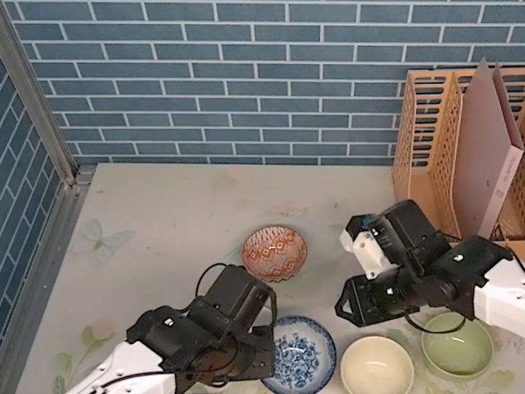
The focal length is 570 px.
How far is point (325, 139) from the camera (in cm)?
121.9
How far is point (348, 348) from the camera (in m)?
0.90
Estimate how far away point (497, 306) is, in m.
0.57
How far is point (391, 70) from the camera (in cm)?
106.7
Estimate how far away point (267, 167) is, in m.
1.27
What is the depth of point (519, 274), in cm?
57.4
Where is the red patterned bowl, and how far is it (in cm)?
(274, 253), 107.8 cm
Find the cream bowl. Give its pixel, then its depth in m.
(377, 372), 0.925 m
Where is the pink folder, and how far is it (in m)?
(484, 183), 0.943 m
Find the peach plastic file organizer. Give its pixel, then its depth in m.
(423, 169), 1.200 m
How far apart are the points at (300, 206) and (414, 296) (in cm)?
52.5
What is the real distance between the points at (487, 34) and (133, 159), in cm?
77.7
